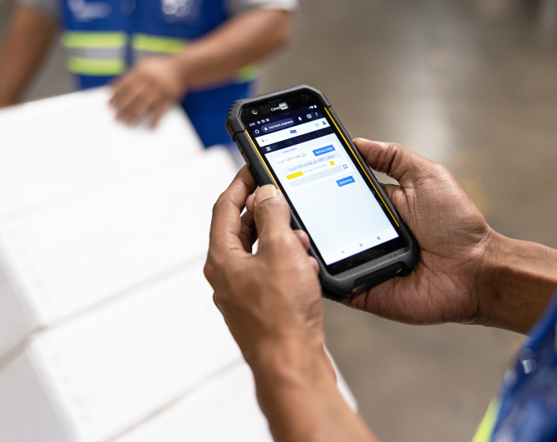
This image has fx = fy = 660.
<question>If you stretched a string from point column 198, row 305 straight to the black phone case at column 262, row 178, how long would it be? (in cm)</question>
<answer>Roughly 13.9 cm.</answer>
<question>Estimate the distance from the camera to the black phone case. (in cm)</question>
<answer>Roughly 44.3 cm.</answer>
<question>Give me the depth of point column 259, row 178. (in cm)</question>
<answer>Roughly 44.5 cm.</answer>
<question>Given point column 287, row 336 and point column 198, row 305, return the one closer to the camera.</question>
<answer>Point column 287, row 336.</answer>
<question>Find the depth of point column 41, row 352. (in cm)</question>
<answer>Roughly 46.7 cm.</answer>
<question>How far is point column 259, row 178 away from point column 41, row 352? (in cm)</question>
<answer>Roughly 20.0 cm.</answer>
